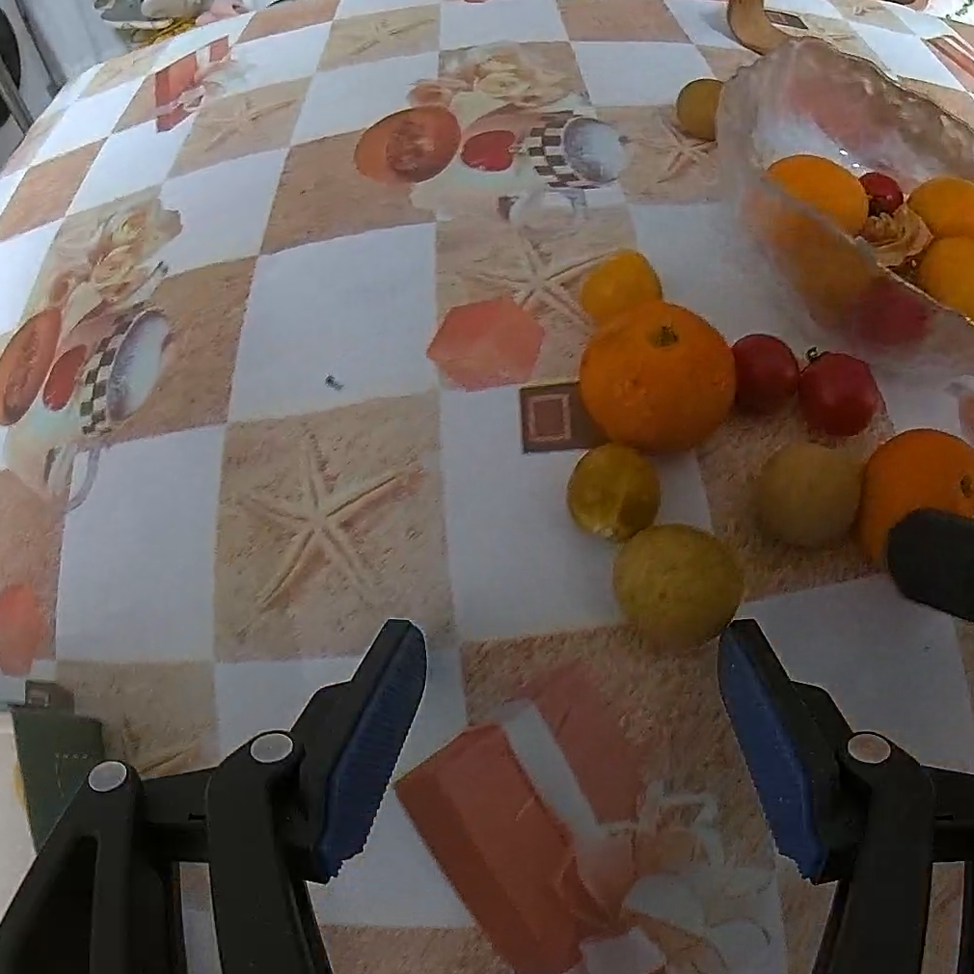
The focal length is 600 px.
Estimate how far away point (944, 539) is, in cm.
9.5
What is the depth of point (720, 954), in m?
0.10
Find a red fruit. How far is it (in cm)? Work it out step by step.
Pixel: (766, 364)
Opposite edges: (764, 335), (770, 413)
Span in pixels = √((770 − 764)² + (413 − 335)²) = 78 px
True span ≈ 2.0 cm
Distance from the camera = focal length × true span / span in pixels = 600 × 2.0 / 78 = 15.4 cm
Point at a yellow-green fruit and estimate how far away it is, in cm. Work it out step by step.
Pixel: (674, 577)
Opposite edges: (635, 626), (720, 541)
Span in pixels = √((720 − 635)² + (626 − 541)²) = 120 px
True span ≈ 2.5 cm
Distance from the camera = focal length × true span / span in pixels = 600 × 2.5 / 120 = 12.5 cm
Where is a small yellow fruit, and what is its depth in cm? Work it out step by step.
Pixel: (615, 485)
Opposite edges: (571, 477), (659, 506)
Span in pixels = √((659 − 571)² + (506 − 477)²) = 93 px
True span ≈ 2.0 cm
Distance from the camera = focal length × true span / span in pixels = 600 × 2.0 / 93 = 12.9 cm
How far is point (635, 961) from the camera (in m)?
0.10
